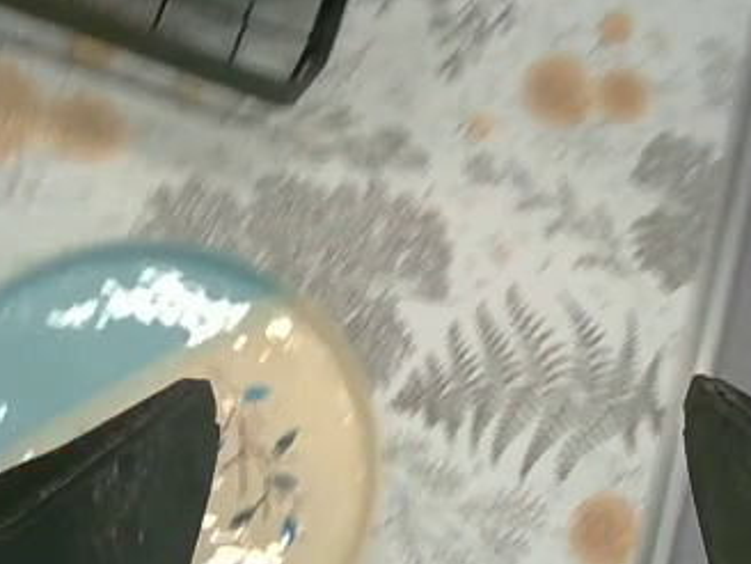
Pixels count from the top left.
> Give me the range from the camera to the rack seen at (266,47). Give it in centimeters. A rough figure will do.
43 centimetres.
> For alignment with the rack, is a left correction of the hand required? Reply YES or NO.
YES.
